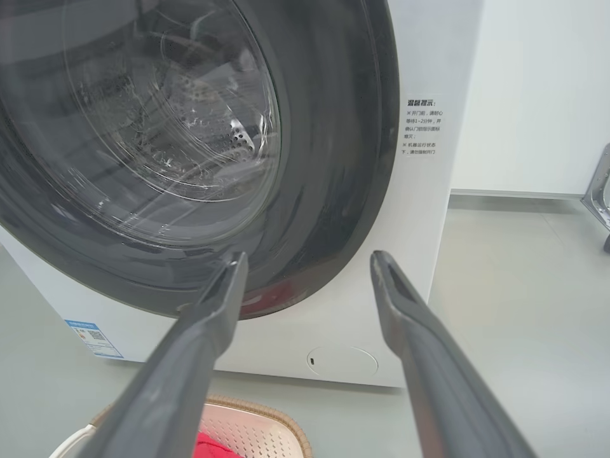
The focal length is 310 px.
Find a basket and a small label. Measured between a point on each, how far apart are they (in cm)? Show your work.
Basket: pixel (253, 428), depth ≈ 42.9 cm
Small label: pixel (422, 112), depth ≈ 27.2 cm
Offset across the image ≈ 41.1 cm
Depth offset = 42.9 - 27.2 = 15.7 cm
Distance = sqrt(offset across the image^2 + depth offset^2) = sqrt(41.1^2 + 15.7^2) = 44.0 cm
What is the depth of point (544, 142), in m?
0.81
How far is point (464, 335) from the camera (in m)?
0.64
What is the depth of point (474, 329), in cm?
65.5
